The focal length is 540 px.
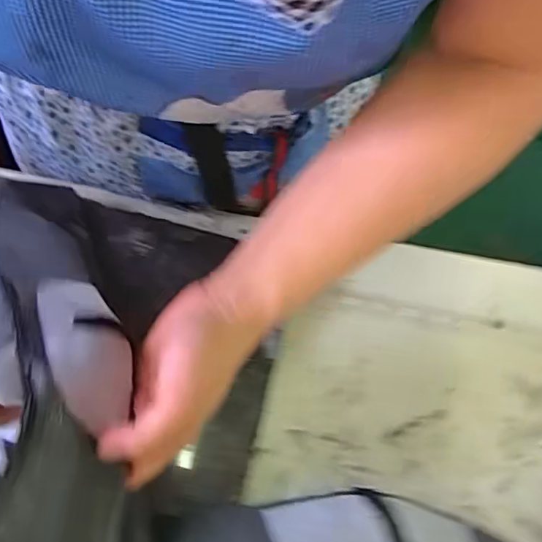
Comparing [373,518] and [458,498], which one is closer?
[373,518]

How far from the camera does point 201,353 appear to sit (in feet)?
0.950

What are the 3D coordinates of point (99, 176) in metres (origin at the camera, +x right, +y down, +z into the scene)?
(-0.146, -0.078, 0.438)

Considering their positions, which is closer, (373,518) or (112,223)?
(373,518)

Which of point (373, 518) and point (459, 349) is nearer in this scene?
point (373, 518)

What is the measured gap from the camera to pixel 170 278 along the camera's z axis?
1.504 feet

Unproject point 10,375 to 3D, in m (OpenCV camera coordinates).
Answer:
(-0.188, 0.076, 0.361)

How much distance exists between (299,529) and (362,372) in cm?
14.5

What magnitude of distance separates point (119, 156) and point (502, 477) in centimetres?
40.4

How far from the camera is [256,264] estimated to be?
1.033 feet

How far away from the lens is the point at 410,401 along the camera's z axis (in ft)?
1.594

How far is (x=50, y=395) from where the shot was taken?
271 millimetres

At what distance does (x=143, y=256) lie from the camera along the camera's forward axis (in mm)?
461

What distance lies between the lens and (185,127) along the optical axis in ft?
1.255

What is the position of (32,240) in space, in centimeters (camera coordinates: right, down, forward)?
(-19.8, -2.4, 42.2)

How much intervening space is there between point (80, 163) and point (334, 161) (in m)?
0.223

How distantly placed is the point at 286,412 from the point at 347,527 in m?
0.100

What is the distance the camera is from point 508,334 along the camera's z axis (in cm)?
51.8

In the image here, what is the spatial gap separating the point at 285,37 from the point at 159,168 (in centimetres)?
20.7

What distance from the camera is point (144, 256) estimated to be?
46.2 centimetres

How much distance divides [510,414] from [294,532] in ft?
0.724
